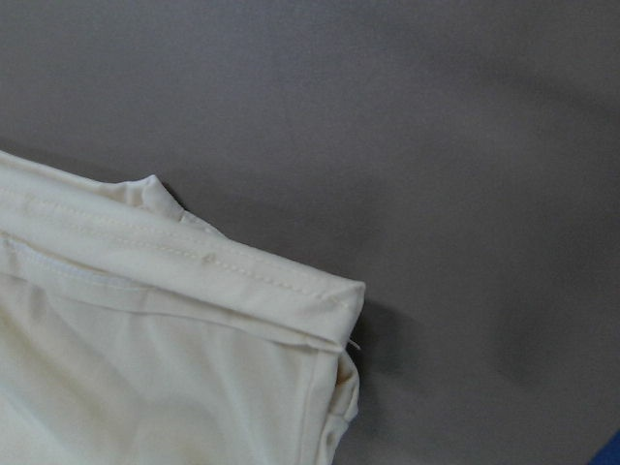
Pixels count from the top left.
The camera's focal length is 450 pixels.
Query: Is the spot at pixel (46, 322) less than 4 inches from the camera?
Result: no
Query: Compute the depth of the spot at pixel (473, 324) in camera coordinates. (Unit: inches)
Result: 6.4 inches
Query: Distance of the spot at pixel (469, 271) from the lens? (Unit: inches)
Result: 6.3 inches
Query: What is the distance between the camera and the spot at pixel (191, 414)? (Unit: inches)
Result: 7.4 inches
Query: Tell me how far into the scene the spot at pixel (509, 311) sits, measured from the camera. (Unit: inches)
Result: 6.3 inches
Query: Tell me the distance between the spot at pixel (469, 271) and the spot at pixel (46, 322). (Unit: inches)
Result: 7.4 inches
